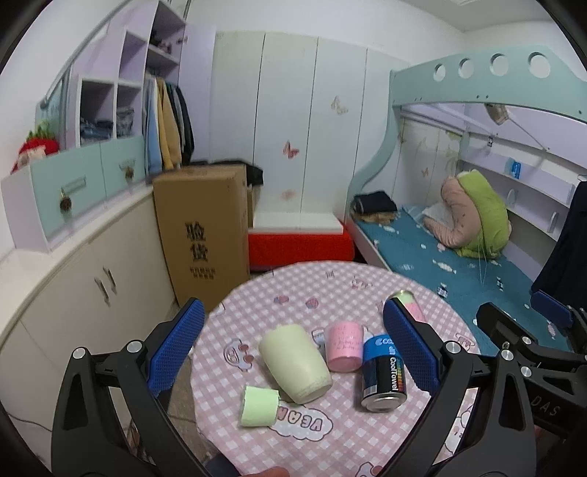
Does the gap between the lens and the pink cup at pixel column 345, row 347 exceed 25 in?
No
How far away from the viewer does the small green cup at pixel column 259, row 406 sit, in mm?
Close to 211 mm.
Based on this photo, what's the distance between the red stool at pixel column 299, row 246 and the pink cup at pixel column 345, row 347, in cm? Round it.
Approximately 123 cm.
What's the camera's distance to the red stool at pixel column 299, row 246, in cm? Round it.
Close to 153 cm.
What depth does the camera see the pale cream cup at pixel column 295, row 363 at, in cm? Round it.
Its depth is about 26 cm.
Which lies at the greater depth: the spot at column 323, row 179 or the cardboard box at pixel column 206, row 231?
The spot at column 323, row 179 is the farther one.
